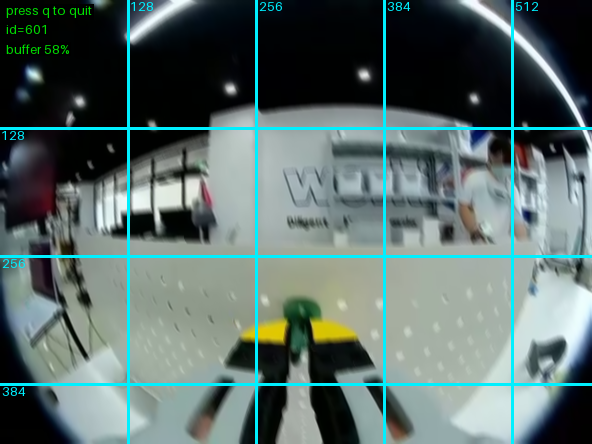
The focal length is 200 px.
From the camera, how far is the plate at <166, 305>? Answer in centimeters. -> About 14.8 cm from the camera.
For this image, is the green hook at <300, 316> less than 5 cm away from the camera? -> nope
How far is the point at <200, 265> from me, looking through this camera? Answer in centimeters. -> It's about 13.3 cm away.
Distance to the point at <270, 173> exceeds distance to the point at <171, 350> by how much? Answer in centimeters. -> 240.6 cm, approximately.
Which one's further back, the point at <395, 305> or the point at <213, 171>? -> Looks like the point at <213, 171>.
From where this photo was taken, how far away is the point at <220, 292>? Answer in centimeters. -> It's about 13.3 cm away.
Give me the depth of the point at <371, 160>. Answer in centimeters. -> That's 233.6 cm.
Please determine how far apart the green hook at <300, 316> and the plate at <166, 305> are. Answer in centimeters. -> I'd say 13.4 cm.
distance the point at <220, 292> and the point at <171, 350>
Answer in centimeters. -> Best guess: 13.5 cm.
